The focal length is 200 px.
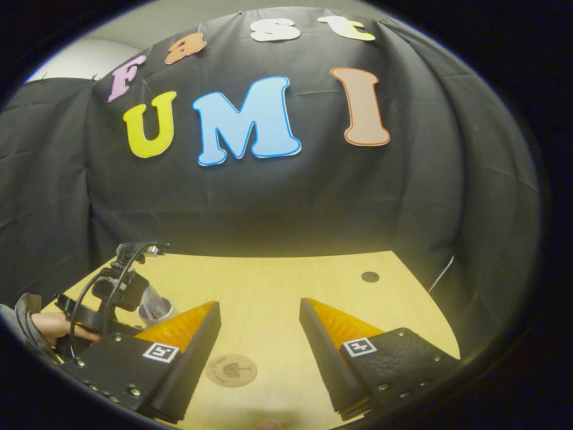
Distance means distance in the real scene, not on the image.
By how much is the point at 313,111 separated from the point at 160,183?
23.81 inches

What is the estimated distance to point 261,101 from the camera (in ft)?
1.612

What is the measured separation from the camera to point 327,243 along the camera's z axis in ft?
2.010

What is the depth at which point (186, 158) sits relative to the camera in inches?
22.70

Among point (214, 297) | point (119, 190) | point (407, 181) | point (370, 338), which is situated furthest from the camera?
point (119, 190)

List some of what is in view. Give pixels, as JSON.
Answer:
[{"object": "cup", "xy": [154, 308]}]

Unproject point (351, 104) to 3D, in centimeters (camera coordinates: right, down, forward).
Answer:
(20.6, -36.0, 45.2)

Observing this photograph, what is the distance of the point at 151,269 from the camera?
522 millimetres

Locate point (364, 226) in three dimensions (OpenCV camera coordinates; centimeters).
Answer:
(25.3, 3.8, 57.9)

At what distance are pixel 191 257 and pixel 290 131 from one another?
590 millimetres

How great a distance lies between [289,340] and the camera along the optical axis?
12.45 inches

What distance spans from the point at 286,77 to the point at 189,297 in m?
0.789

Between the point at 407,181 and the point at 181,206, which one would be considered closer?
the point at 407,181

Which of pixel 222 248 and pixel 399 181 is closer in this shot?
pixel 399 181

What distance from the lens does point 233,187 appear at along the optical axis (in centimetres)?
59.1

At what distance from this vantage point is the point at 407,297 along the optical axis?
0.380m

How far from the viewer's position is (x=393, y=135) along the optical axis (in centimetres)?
47.3

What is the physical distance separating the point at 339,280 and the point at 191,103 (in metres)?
0.820
